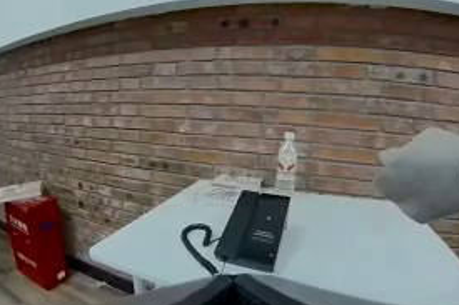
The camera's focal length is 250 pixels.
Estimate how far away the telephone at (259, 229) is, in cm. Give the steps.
Physical size ≈ 11.6 cm
Edges: (227, 222), (281, 235)
Apparent size = √((281 - 227)² + (235 - 222)²) = 56 px
Depth = focal length · physical size / apparent size = 250 · 11.6 / 56 = 51.8 cm
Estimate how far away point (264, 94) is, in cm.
91.5
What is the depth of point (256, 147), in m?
0.954
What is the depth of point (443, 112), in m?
0.722
